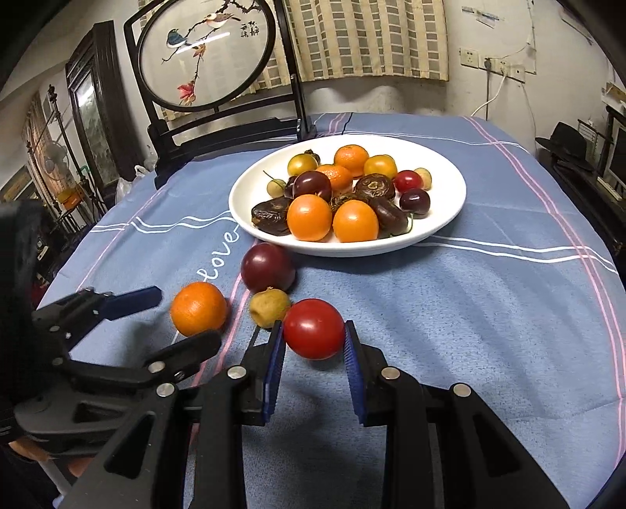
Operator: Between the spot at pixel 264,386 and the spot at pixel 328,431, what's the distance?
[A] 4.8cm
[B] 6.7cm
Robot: B
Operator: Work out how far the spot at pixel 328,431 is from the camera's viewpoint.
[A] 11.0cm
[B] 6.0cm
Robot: A
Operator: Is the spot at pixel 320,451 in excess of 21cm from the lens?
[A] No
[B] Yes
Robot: A
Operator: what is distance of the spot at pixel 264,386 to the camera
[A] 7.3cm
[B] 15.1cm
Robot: A
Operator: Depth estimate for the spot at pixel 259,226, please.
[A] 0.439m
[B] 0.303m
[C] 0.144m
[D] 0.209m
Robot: D
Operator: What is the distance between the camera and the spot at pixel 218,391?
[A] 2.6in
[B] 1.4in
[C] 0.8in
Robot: A
